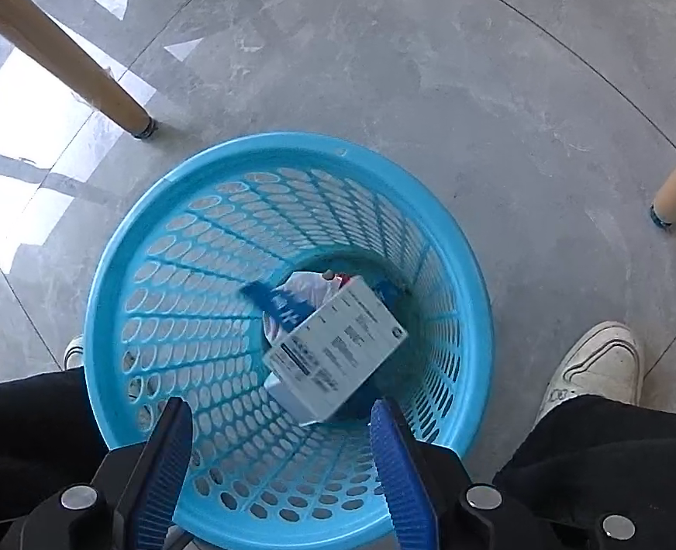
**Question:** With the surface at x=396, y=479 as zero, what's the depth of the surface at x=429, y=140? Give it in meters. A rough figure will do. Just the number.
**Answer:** 0.42

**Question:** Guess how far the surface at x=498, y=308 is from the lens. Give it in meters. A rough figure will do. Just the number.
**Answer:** 0.49

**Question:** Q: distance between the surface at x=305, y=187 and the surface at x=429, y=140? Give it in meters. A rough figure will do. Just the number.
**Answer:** 0.24

